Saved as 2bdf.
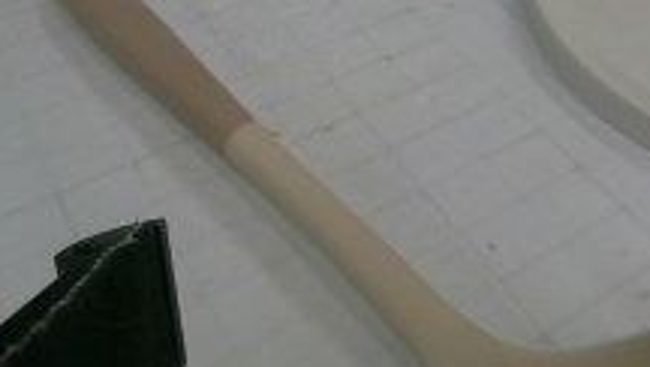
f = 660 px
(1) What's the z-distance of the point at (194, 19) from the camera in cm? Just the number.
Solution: 26.3
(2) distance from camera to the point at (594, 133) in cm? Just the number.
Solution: 20.8
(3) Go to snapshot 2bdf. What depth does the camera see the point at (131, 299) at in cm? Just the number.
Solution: 8.5
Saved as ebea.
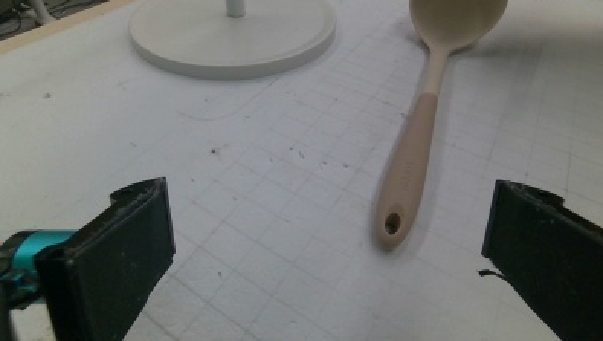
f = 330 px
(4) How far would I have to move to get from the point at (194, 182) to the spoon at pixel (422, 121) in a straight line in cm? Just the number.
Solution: 16.2
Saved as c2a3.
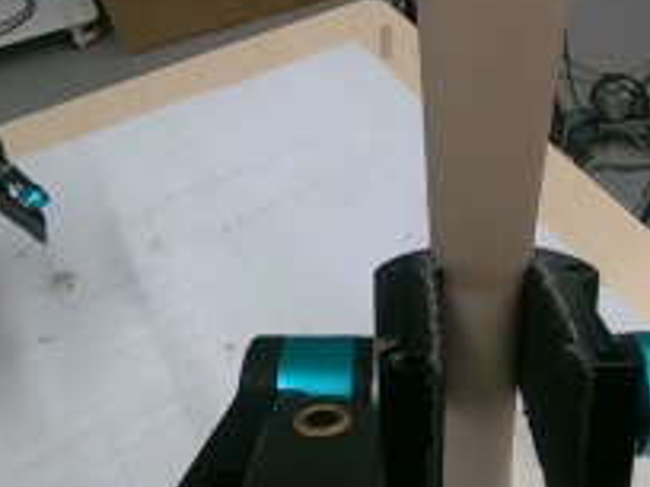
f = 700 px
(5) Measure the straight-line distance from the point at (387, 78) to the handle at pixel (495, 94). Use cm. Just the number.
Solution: 61.4
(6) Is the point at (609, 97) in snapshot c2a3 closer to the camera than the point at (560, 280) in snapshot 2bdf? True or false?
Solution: false
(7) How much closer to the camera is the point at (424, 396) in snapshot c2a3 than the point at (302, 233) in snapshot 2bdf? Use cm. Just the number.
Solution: 11.9
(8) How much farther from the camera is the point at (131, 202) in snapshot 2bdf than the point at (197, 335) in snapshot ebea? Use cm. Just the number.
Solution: 5.9
